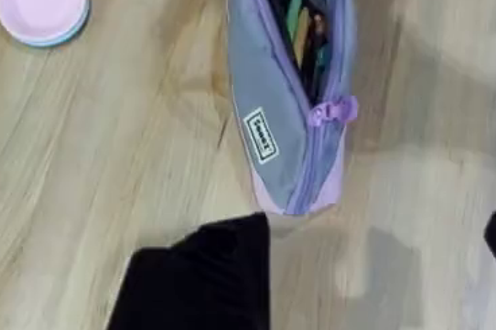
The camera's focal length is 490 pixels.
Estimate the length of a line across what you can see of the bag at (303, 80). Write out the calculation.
Actual size ≈ 9.2 cm
Edges: (231, 80), (349, 80)
Size in the image = 349 - 231 = 118 px
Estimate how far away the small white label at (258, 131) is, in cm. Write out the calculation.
Actual size ≈ 4.0 cm
Edges: (250, 111), (269, 159)
Size in the image = sqrt((269 - 250)^2 + (159 - 111)^2) = 52 px
Depth = focal length * actual size / size in the image = 490 * 4.0 / 52 = 37.7 cm
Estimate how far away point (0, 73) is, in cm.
44.0
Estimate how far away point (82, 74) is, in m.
0.441
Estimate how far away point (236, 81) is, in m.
0.385
